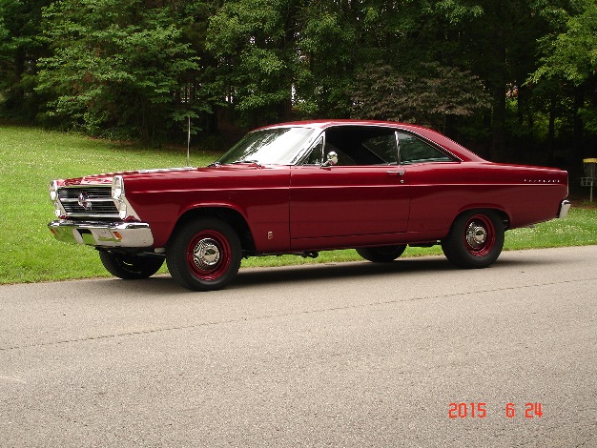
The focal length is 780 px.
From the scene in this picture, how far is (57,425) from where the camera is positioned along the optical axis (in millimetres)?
4098

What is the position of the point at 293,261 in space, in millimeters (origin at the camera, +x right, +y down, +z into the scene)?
(-74, 531, 11047)

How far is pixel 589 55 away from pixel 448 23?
10.3 meters

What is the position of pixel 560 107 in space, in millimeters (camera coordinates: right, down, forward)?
(13699, -6114, 41031)

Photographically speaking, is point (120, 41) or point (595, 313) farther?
point (120, 41)

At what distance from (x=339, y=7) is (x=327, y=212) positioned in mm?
26041

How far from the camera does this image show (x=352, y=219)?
911 centimetres

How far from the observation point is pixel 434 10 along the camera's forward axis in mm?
31125

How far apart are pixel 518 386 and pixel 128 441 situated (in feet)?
8.02

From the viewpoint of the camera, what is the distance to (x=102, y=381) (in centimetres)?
490

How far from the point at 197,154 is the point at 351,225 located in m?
27.0

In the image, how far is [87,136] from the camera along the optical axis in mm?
38906

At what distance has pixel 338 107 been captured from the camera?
32219 millimetres

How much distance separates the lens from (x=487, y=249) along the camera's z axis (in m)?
10.4

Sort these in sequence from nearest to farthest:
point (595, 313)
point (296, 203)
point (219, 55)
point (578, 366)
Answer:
point (578, 366) → point (595, 313) → point (296, 203) → point (219, 55)

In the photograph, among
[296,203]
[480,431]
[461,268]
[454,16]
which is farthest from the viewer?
[454,16]

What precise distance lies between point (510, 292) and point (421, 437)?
4692mm

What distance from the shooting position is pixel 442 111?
28297 mm

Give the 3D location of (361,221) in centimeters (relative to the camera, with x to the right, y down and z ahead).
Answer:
(74, -3, 920)

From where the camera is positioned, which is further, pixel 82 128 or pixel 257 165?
pixel 82 128

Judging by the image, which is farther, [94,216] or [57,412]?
[94,216]

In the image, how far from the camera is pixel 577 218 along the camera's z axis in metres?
21.8

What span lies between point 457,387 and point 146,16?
118 feet
